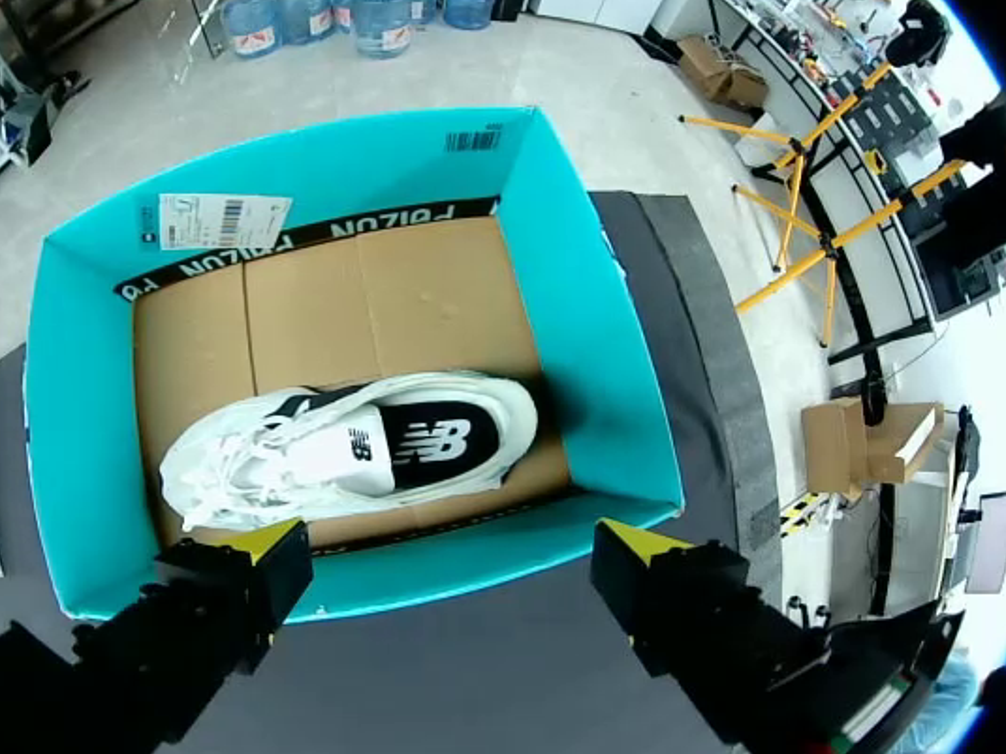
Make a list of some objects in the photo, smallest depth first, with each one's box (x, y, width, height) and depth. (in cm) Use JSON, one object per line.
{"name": "white sneaker", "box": [160, 372, 378, 158], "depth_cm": 23.0}
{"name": "brown cardboard box", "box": [134, 218, 434, 329], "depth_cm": 35.1}

